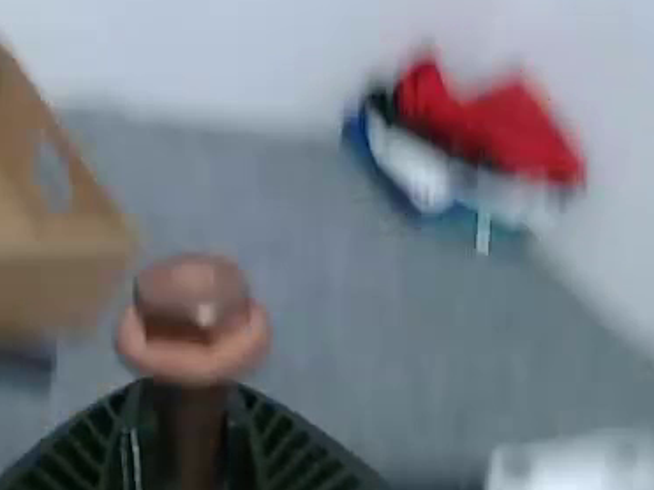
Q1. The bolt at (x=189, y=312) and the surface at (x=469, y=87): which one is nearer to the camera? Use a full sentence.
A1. Comparing the bolt at (x=189, y=312) with the surface at (x=469, y=87), the nearer to the camera is the bolt at (x=189, y=312).

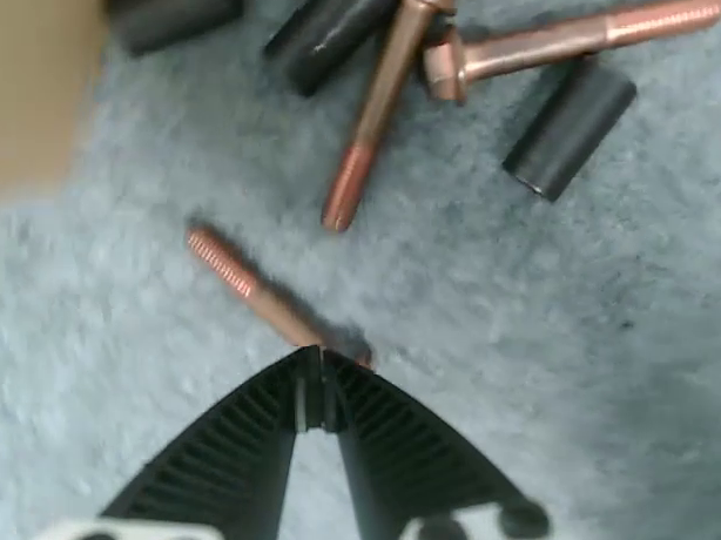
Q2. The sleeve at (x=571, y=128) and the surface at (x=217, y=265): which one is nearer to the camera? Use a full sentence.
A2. Comparing the sleeve at (x=571, y=128) with the surface at (x=217, y=265), the nearer to the camera is the sleeve at (x=571, y=128).

